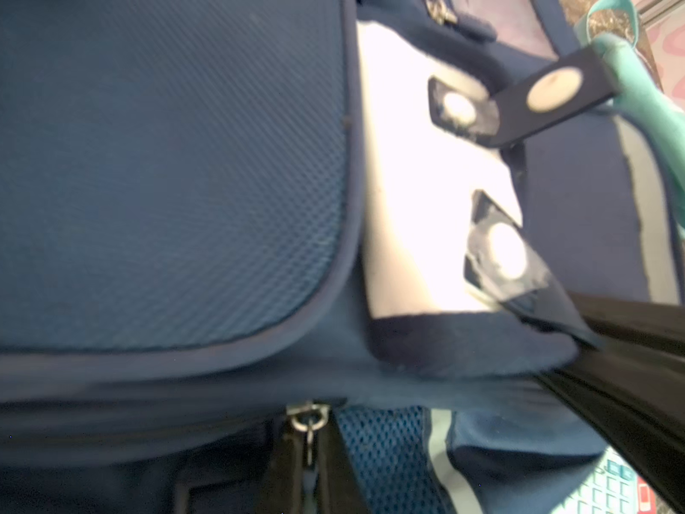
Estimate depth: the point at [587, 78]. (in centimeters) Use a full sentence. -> In camera coordinates, the point at [587, 78] has a depth of 9.5cm.
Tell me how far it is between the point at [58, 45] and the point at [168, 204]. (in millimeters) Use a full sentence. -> The point at [58, 45] and the point at [168, 204] sit about 41mm from each other.
